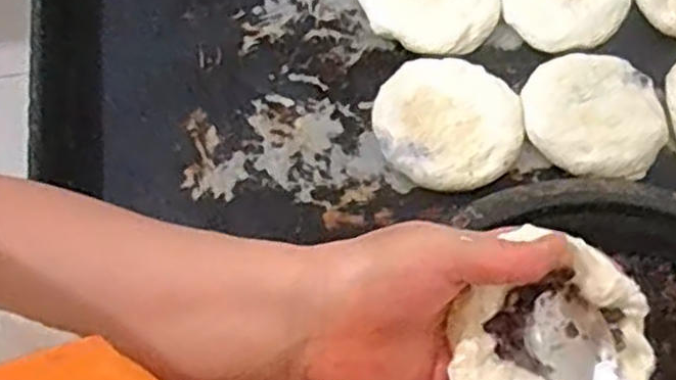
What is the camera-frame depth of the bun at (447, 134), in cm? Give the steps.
Edge pixels: (372, 125), (524, 126)
Real span across the view ≈ 11.4 cm
Span in pixels = √((524 - 372)² + (126 - 125)²) = 152 px
Focal length ≈ 760 px
Distance from the camera = focal length · real span / span in pixels = 760 · 11.4 / 152 = 57.0 cm
